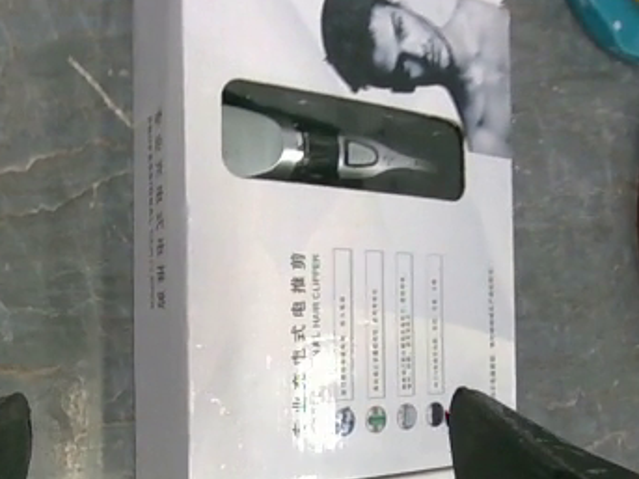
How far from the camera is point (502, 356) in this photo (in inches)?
16.46

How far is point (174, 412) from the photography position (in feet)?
1.029

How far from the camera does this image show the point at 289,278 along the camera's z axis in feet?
1.113

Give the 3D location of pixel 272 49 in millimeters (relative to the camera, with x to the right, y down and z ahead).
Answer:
(-22, -87, 349)

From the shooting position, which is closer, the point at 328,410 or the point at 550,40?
the point at 328,410

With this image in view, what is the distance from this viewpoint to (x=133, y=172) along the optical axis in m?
0.366

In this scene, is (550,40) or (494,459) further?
(550,40)

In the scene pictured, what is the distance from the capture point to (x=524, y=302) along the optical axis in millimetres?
528

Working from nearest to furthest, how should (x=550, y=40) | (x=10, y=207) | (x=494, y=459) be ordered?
(x=494, y=459)
(x=10, y=207)
(x=550, y=40)

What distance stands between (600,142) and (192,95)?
38.8cm

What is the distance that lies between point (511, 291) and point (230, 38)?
0.212 metres

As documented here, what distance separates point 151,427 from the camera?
1.090ft

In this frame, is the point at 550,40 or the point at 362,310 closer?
the point at 362,310

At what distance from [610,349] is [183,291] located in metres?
0.396

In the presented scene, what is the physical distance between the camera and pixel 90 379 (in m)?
0.340

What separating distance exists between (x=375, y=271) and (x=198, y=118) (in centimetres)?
11.6

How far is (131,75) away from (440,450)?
0.251 meters

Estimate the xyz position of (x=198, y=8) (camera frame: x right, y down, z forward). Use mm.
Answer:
(-54, -101, 328)

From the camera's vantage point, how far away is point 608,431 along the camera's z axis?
22.42 inches

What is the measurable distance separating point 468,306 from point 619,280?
24.4cm

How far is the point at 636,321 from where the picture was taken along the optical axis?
603 millimetres

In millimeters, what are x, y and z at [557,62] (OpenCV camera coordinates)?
(175, -130, 577)

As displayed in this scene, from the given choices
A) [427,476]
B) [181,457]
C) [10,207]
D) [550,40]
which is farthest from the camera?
[550,40]
